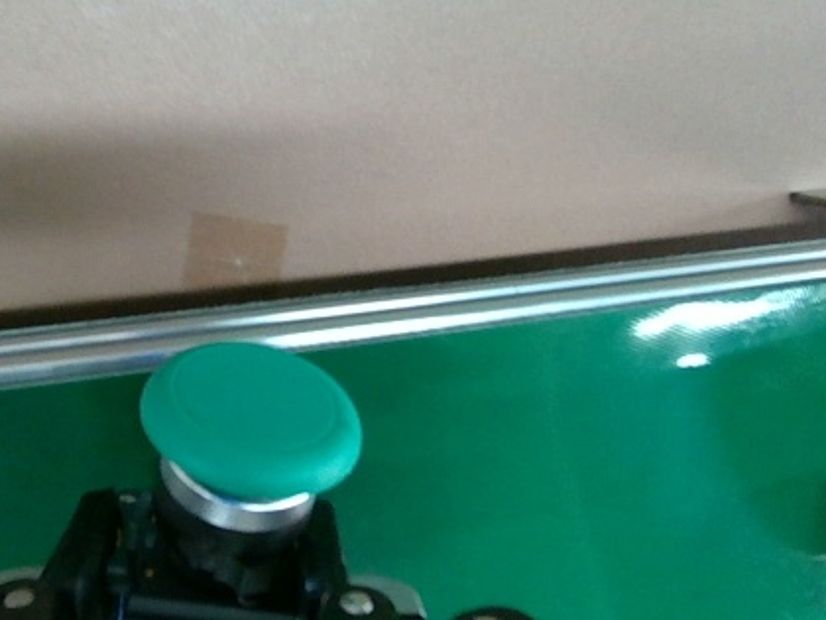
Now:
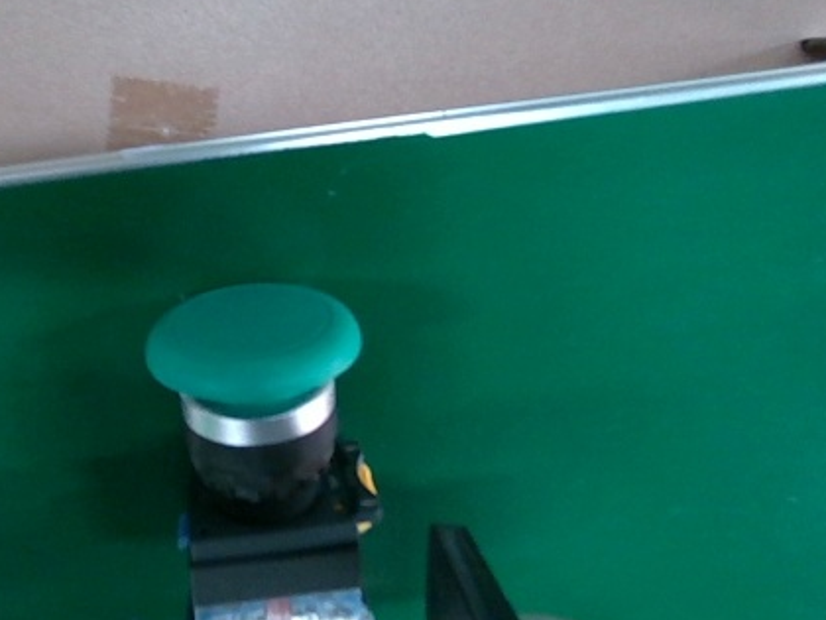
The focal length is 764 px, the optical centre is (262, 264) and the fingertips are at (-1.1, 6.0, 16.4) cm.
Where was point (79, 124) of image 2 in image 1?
[160, 255]
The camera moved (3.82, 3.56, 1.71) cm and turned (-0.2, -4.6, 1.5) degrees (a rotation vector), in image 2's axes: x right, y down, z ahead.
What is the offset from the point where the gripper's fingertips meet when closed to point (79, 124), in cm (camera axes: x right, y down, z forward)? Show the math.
Same point in image 1: (160, 255)
Lens distortion: small
Without the rotation = (160, 255) rotated by (0.2, 4.6, -1.5) degrees = (222, 254)
Disparity in x = 222 - 79 = 143 px
Pixels from centre = 222 - 262 = -40 px
Depth = (focal length * move right - pixels from centre * move ahead) / disparity = (764 * 3.82 - (-40) * 1.71) / 143 = (2918.48 - (-68.4)) / 143 = 2986.88 / 143 = 20.9 cm
Right of the camera = (x - centre x) * depth / focal length = (79 - 262) * 20.9 / 764 = -5.0 cm
Down from the camera = (y - centre y) * depth / focal length = (124 - 264) * 20.9 / 764 = -3.8 cm
From the fingertips = (right, down, depth) - fingertips = (-5.0, -3.8, 20.9) - (-1.1, 6.0, 16.4) = (-3.9, -9.8, 4.5) cm
Is that point where the fingertips would close? no
